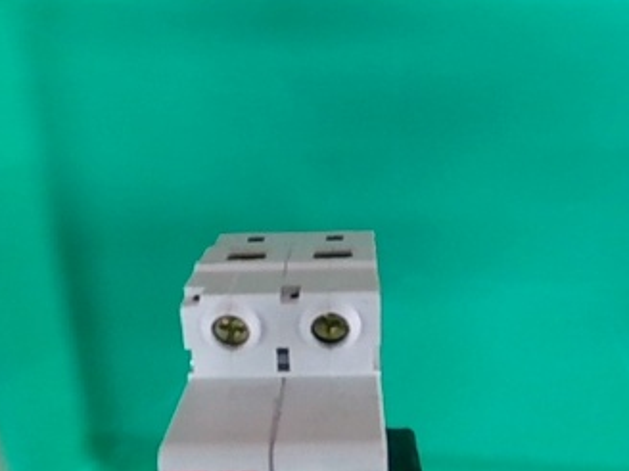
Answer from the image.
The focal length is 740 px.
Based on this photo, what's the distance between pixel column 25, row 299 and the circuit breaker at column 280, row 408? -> Roughly 187 millimeters in a straight line.
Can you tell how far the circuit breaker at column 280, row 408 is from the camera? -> I'd estimate 129 millimeters.
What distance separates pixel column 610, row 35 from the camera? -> Estimated at 232 millimeters.
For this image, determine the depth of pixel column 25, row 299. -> About 285 millimeters.
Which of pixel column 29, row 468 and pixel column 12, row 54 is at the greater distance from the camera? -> Pixel column 29, row 468 lies farther out.
